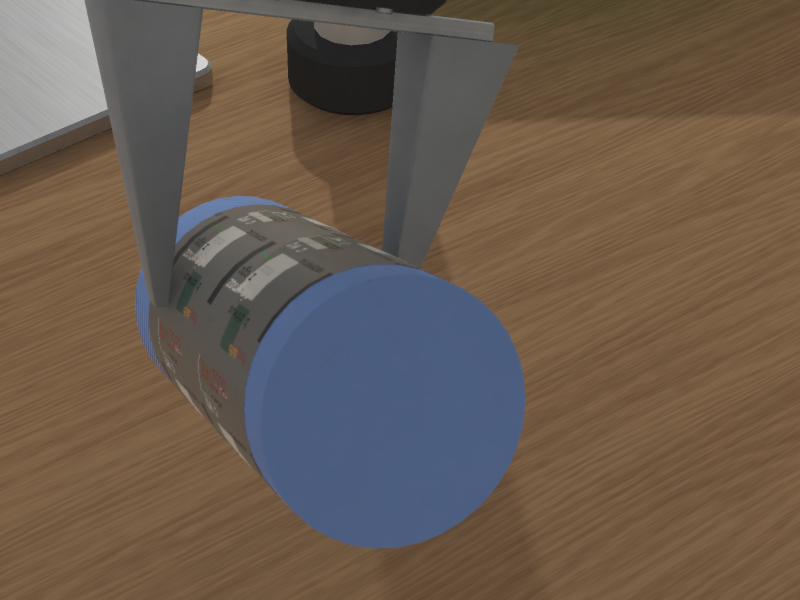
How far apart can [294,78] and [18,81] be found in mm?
140

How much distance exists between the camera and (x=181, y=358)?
0.466 meters

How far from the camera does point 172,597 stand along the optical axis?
23.07 inches

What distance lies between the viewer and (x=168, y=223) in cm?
47.4

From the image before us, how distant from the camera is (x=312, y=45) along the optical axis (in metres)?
0.809

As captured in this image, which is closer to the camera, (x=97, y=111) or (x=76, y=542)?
(x=76, y=542)

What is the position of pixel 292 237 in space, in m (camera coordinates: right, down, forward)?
(-0.030, -0.017, 0.451)

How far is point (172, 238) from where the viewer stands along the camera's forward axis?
47.6cm

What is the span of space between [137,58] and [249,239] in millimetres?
60

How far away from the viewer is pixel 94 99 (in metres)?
0.812

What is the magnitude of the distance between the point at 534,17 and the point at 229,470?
0.376m

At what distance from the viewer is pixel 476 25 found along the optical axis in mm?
500

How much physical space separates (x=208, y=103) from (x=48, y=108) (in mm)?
81

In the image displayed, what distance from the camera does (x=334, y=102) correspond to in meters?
0.817

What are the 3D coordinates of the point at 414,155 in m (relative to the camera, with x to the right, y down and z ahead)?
(0.004, -0.044, 0.493)

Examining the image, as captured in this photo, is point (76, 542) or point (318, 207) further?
point (318, 207)

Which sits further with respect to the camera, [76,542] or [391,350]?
[76,542]

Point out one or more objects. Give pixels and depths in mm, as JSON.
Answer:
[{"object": "bottle", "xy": [337, 371], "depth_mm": 392}]
